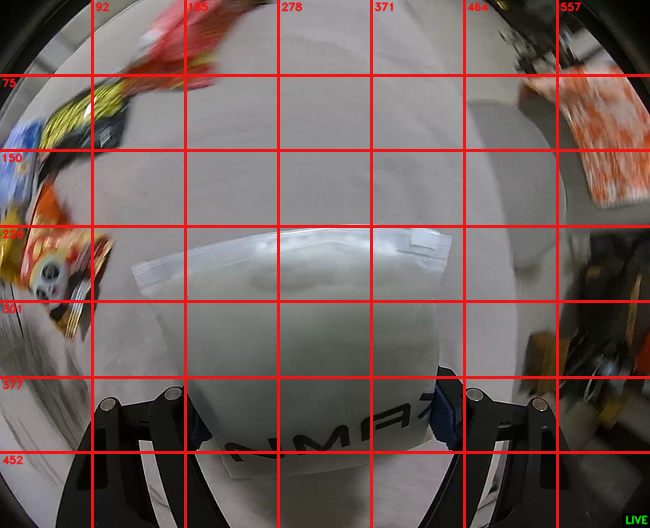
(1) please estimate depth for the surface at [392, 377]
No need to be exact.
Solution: Around 0.07m.
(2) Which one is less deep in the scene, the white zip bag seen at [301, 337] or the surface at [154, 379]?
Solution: The white zip bag seen at [301, 337].
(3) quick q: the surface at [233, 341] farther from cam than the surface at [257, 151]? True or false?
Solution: False.
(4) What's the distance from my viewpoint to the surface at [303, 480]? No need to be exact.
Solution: Around 0.11m.
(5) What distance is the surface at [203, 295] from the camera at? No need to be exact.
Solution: Around 0.07m.
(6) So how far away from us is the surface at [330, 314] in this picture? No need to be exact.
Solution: Around 0.07m.
